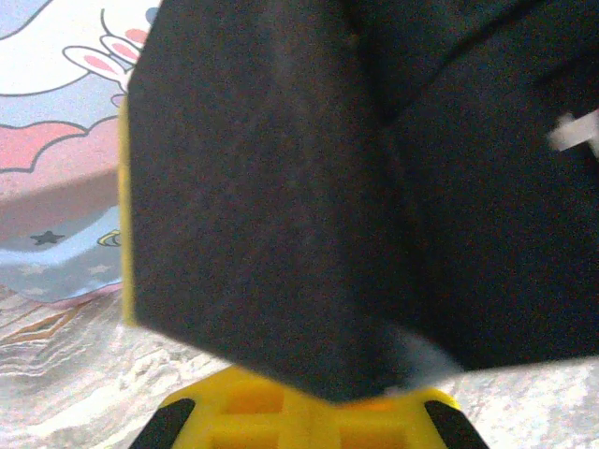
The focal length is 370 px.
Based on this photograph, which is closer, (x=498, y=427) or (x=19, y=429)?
(x=19, y=429)

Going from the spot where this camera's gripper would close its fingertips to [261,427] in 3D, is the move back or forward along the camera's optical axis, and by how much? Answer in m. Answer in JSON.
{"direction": "back", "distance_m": 0.035}

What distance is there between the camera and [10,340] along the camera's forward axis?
12.6cm

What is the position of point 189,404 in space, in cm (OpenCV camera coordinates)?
(-2.0, 3.1, 6.3)

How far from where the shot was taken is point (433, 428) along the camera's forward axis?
2.21 inches

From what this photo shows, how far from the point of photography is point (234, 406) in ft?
0.23

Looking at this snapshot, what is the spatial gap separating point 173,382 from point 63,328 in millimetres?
44

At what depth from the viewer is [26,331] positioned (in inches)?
5.04

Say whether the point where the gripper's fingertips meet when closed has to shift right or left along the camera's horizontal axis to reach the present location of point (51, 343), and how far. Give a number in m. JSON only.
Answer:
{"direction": "left", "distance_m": 0.090}

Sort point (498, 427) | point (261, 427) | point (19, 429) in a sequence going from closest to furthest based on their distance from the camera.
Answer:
point (261, 427) → point (19, 429) → point (498, 427)

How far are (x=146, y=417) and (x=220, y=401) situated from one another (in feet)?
0.25

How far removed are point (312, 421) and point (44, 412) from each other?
4.30 inches

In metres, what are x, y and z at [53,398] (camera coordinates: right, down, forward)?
(-0.083, 0.058, 0.121)

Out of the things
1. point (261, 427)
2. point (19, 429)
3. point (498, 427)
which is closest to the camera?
point (261, 427)

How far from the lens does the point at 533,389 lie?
0.478ft

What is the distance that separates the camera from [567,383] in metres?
0.15

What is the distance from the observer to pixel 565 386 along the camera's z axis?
0.15m

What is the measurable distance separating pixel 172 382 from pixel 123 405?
0.02 metres

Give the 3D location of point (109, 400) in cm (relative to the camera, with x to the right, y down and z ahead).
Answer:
(-6.6, 5.9, 12.3)

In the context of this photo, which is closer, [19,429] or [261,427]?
[261,427]

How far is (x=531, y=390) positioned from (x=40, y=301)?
0.626ft

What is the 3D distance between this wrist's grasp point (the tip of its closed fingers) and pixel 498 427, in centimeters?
9.4

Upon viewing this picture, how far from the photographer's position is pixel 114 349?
0.426ft

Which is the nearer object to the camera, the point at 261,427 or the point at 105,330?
the point at 261,427

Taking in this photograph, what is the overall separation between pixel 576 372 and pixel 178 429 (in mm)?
166

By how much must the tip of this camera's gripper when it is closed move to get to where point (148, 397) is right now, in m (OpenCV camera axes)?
(-0.055, 0.024, 0.032)

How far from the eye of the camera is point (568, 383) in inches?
5.87
